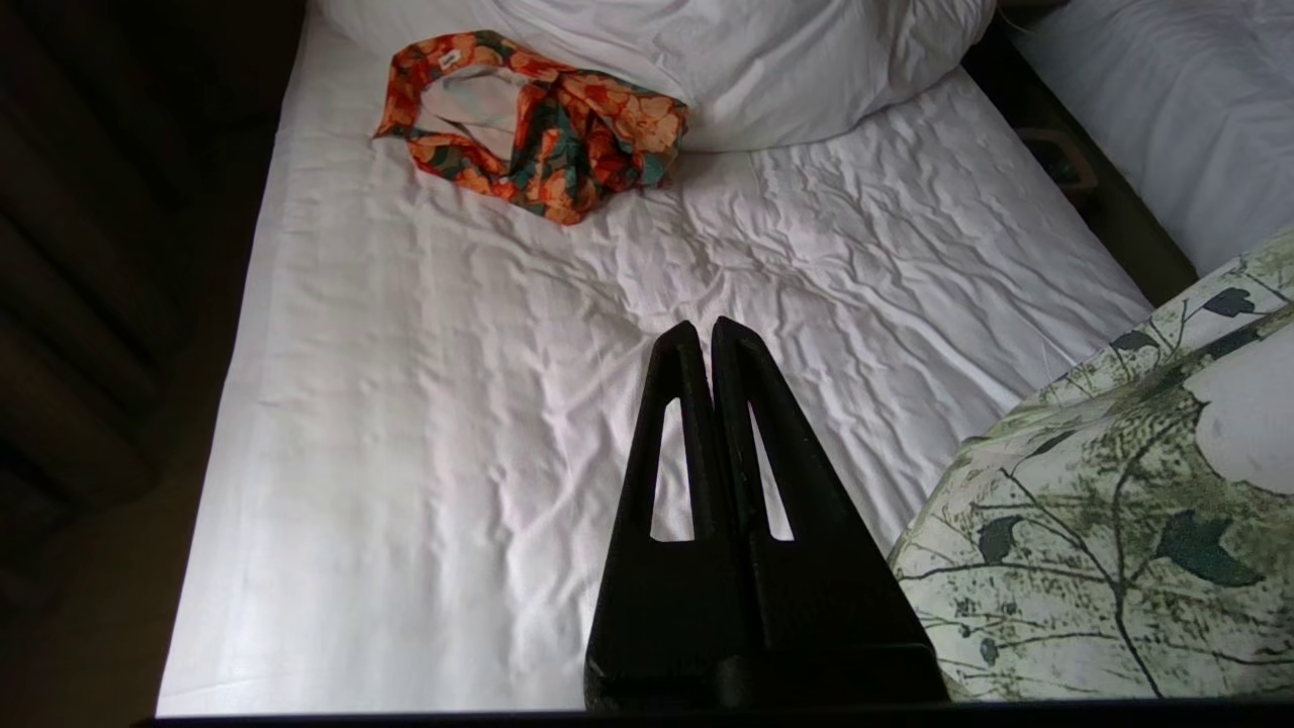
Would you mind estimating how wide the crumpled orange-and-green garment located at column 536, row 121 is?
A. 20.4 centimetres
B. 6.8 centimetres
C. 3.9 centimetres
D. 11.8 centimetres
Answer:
A. 20.4 centimetres
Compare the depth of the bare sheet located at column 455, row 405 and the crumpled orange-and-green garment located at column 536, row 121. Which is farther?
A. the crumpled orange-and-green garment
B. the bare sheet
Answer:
A. the crumpled orange-and-green garment
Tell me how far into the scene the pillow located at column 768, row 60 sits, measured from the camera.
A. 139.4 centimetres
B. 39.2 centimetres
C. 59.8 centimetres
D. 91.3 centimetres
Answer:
D. 91.3 centimetres
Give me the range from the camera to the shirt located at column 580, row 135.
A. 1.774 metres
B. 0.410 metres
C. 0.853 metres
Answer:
C. 0.853 metres
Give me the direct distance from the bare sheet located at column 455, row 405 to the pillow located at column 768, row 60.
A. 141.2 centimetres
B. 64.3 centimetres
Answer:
B. 64.3 centimetres
